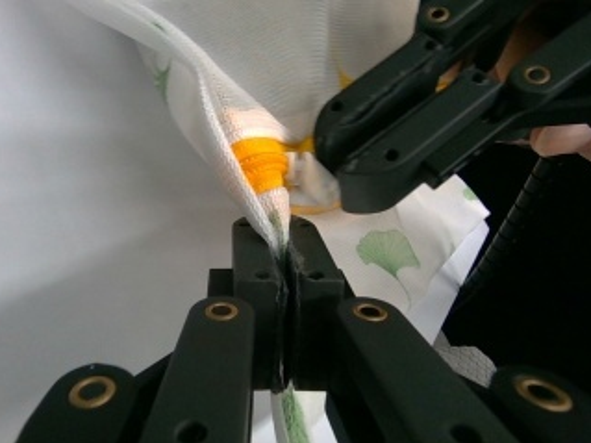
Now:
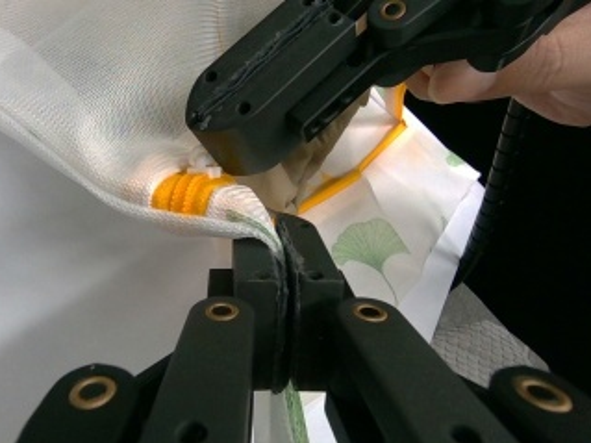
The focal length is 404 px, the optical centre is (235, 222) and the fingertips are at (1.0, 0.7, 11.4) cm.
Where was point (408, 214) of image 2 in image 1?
[423, 232]
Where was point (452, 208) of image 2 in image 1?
[461, 237]
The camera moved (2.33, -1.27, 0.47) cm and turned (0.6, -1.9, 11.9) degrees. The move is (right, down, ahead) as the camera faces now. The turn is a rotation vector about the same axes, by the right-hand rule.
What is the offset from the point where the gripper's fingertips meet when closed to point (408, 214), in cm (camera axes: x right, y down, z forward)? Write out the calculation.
In image 1: (423, 232)
Lens distortion: small
Without the rotation = (423, 232) rotated by (-0.6, 1.9, -11.9) degrees = (438, 195)
Shift in x = 438 − 408 = 30 px
Pixels from centre = 438 − 235 = 203 px
Depth = (focal length × move right − pixels from centre × move ahead) / shift = (404 × 2.33 − 203 × 0.47) / 30 = (941.32 − 95.41) / 30 = 845.91 / 30 = 28.2 cm
Right of the camera = (x − centre x) × depth / focal length = (408 − 235) × 28.2 / 404 = 12.1 cm
Down from the camera = (y − centre y) × depth / focal length = (214 − 222) × 28.2 / 404 = -0.6 cm
Offset = (right, down, depth) − fingertips = (12.1, -0.6, 28.2) − (1.0, 0.7, 11.4) = (11.1, -1.3, 16.8) cm
Between the fingers? no
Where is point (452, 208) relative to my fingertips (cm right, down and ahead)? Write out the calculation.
In image 1: (461, 237)
Lens distortion: small
Without the rotation = (461, 237) rotated by (-0.6, 1.9, -11.9) degrees = (477, 192)
Shift in x = 477 − 452 = 25 px
Pixels from centre = 477 − 235 = 242 px
Depth = (focal length × move right − pixels from centre × move ahead) / shift = (404 × 2.33 − 242 × 0.47) / 25 = (941.32 − 113.74) / 25 = 827.58 / 25 = 33.1 cm
Right of the camera ≈ 18.0 cm
Down from the camera ≈ -1.2 cm
Offset = (right, down, depth) − fingertips = (18.0, -1.2, 33.1) − (1.0, 0.7, 11.4) = (17.0, -1.9, 21.7) cm
Between the fingers? no
